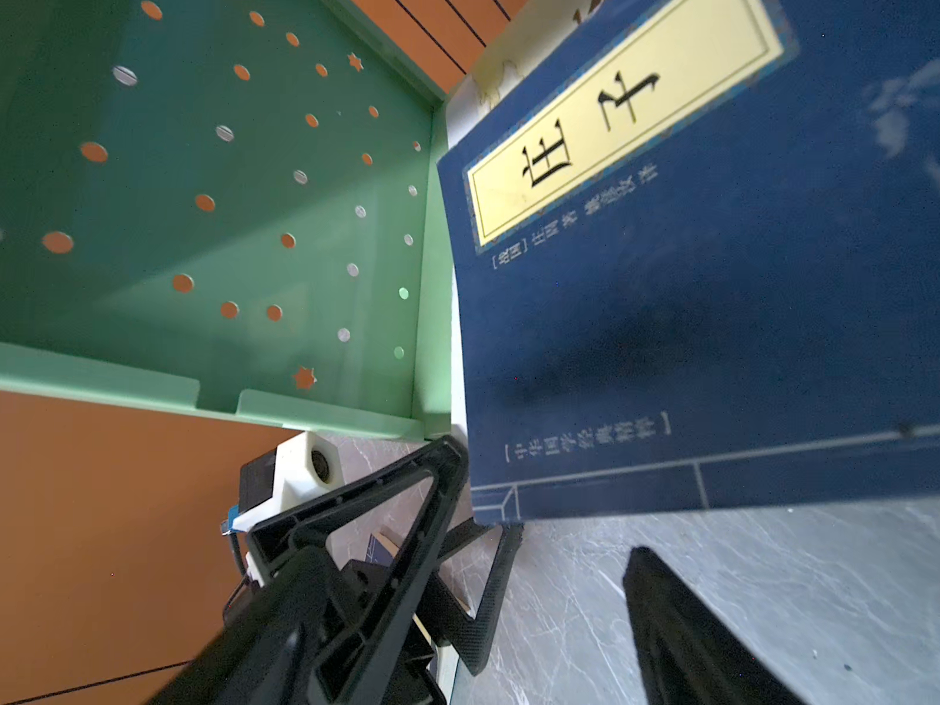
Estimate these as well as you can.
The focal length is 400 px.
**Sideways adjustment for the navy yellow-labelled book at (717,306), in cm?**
5.4 centimeters right

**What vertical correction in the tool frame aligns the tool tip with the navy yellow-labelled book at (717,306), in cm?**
5.5 centimeters up

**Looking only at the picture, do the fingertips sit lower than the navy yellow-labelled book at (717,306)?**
yes

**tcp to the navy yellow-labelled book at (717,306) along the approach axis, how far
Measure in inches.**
0.9 inches

